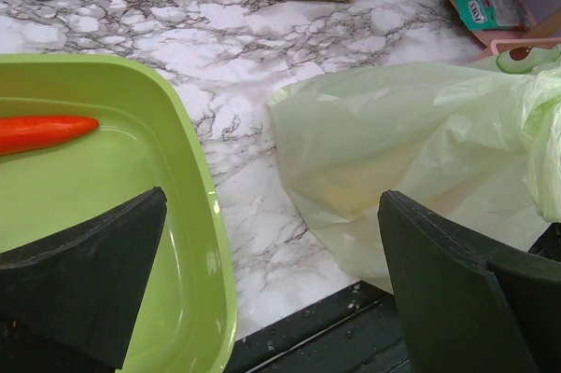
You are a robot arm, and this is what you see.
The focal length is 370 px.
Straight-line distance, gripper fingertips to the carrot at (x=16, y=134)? ~0.276 metres
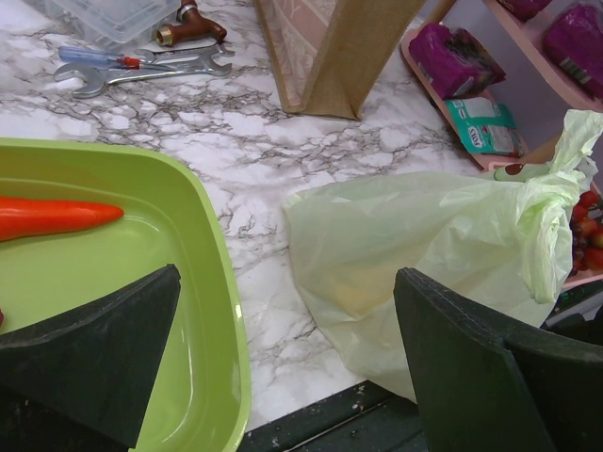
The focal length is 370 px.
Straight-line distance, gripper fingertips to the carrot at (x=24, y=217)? ~0.286 metres
